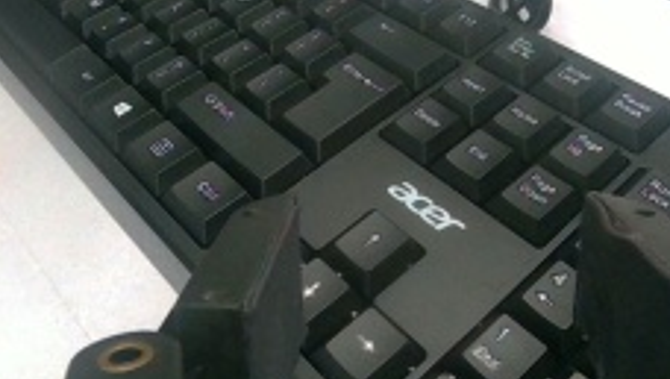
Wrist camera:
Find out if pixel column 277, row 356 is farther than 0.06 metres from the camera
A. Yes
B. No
A. Yes
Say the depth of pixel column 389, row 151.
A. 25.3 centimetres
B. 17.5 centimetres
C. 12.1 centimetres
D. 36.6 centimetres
B. 17.5 centimetres
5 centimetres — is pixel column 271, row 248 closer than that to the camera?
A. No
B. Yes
A. No
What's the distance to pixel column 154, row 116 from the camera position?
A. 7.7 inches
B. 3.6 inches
A. 7.7 inches
